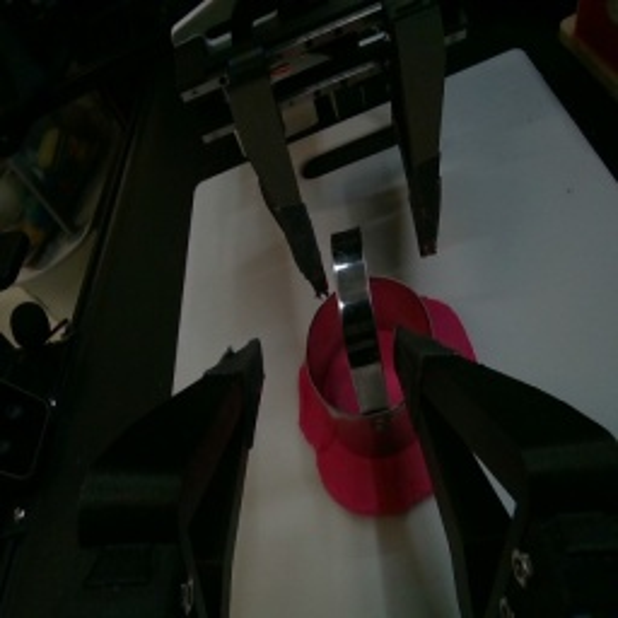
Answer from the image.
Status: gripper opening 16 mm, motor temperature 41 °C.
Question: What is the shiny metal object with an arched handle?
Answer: A round cutter

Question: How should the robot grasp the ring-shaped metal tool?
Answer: It should close its fingers on the arched handle and lift the tool straight up.

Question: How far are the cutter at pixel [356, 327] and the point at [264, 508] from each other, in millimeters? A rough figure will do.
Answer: 98

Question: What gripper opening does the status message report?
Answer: 16 mm

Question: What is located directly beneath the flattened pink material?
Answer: A white board lies beneath the pink material.

